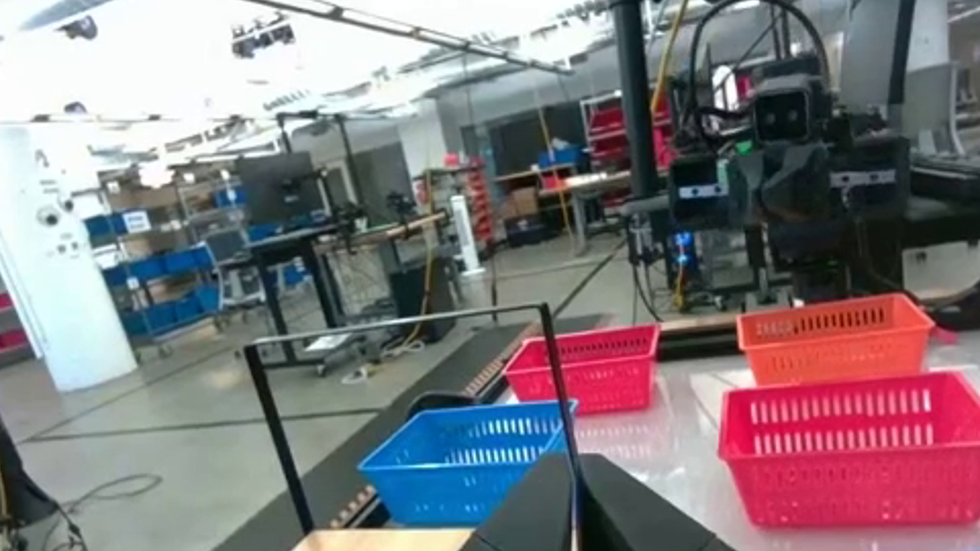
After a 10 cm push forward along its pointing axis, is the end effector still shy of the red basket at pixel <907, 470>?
Yes

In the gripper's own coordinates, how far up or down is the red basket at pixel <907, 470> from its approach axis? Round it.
Down: 12 cm

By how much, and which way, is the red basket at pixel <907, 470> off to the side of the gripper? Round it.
Right: 20 cm

